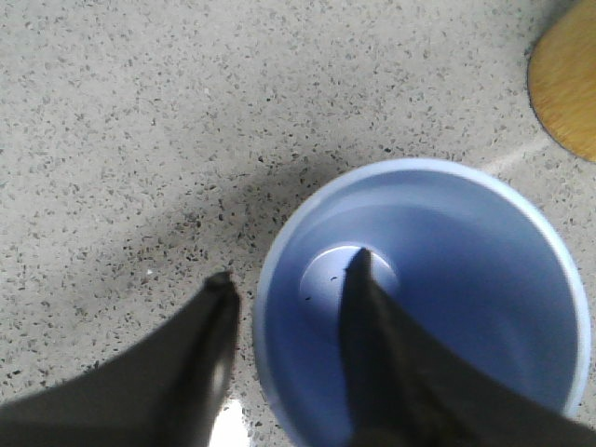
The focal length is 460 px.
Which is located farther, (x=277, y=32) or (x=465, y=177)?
(x=277, y=32)

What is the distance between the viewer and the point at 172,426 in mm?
70

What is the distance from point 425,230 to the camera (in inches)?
6.09

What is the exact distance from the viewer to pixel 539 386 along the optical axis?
0.114m

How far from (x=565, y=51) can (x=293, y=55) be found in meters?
0.121

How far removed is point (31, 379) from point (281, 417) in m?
0.151

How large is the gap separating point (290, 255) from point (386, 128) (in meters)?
0.115

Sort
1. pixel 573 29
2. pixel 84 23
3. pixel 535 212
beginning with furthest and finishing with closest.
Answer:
pixel 84 23
pixel 573 29
pixel 535 212

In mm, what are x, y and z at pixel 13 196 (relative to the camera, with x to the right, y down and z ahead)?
(-130, -3, 209)

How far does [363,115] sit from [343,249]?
0.218 ft

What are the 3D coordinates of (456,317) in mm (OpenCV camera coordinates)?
(54, 39, 156)

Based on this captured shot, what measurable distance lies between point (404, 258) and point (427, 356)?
0.106 meters

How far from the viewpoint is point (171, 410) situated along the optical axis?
7.0 centimetres

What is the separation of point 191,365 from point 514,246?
0.284 ft

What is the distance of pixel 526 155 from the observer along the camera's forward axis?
223mm

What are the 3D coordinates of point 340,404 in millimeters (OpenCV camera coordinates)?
(12, 58, 132)

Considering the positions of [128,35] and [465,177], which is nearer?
[465,177]

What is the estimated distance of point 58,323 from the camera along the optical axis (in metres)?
0.202

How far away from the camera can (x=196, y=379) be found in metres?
0.083

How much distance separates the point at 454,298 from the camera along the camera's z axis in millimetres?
158

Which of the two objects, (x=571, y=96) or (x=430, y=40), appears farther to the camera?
(x=430, y=40)

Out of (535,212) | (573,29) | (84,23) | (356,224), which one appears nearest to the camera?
(535,212)

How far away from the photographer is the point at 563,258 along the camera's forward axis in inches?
4.24
